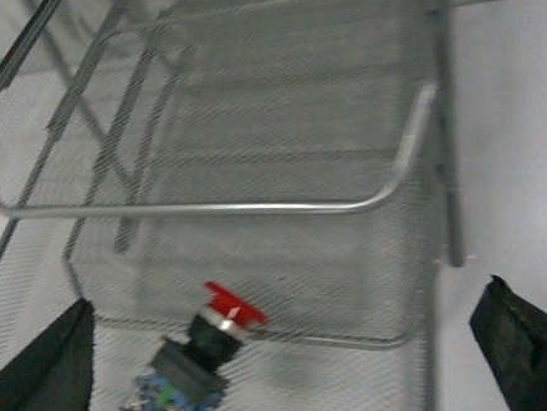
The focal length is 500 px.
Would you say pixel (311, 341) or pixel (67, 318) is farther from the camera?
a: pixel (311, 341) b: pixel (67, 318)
a
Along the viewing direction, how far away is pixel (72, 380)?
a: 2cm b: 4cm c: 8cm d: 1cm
c
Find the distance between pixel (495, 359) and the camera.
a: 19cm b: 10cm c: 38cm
b
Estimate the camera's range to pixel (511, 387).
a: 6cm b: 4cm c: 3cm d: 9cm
d
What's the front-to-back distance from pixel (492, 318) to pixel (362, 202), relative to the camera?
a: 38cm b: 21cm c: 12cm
c
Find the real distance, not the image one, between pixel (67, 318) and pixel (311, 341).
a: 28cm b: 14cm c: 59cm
a
